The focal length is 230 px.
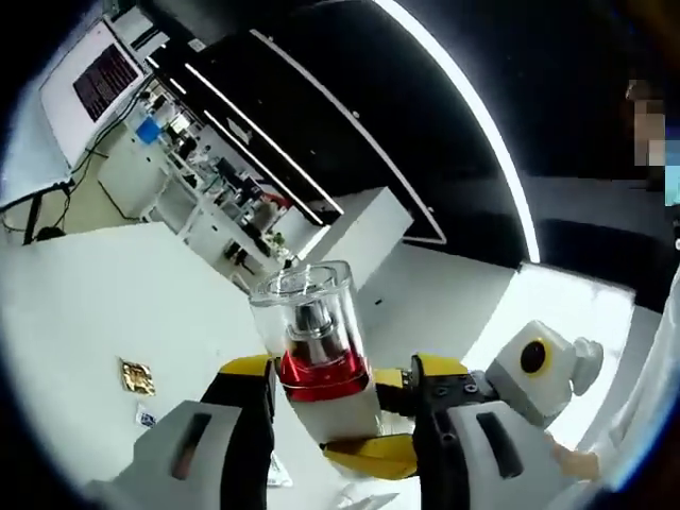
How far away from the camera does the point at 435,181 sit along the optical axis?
264.4 cm

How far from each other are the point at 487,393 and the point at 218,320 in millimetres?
713

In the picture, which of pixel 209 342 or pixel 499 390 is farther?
pixel 209 342

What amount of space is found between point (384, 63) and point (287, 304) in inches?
97.73

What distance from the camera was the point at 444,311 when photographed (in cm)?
267.5

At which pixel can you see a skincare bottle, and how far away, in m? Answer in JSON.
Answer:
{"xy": [319, 361], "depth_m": 0.080}

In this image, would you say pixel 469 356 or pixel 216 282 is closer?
pixel 216 282

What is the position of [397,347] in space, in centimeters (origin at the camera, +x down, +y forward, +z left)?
(125.7, 278.8, -72.4)

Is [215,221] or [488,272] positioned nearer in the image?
[215,221]

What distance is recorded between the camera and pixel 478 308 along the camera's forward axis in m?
2.332

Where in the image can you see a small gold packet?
(136,375)

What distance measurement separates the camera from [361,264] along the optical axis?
3.139 meters

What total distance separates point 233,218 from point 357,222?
8.183 ft

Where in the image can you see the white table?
[96, 308]

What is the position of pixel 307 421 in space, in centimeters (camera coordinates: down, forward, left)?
(7.5, 8.0, 1.6)

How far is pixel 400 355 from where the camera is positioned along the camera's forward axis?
2.677 metres

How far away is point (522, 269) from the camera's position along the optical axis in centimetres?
218.6

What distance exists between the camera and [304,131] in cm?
351.0

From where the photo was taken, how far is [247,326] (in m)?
0.741

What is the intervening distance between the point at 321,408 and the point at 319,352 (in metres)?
0.027
